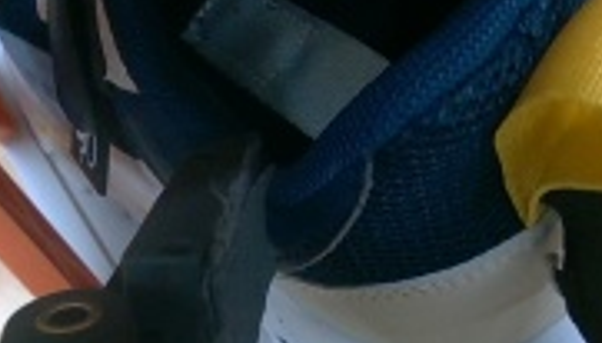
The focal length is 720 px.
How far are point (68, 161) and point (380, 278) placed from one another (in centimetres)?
15.2

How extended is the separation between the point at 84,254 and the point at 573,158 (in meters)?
0.157

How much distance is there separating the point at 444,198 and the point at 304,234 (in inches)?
0.79

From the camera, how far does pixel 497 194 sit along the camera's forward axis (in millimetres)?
95

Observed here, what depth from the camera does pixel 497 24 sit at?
0.088 meters

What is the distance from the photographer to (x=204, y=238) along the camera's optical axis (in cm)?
8.1

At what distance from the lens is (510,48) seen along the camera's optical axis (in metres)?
0.088

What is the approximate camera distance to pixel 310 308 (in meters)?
0.120

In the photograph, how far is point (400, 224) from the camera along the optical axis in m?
0.096

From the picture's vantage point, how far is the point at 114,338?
0.239 feet

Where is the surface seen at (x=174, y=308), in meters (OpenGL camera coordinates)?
(-0.013, -0.015, -0.078)

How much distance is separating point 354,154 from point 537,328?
1.97 inches

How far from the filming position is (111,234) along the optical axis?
0.210 m

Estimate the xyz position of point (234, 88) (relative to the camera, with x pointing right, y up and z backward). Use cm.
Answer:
(-1.2, 1.5, -13.5)

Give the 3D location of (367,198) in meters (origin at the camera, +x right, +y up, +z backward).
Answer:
(0.009, -0.004, -0.094)

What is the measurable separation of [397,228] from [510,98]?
2.2 centimetres

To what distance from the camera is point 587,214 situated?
0.304 ft
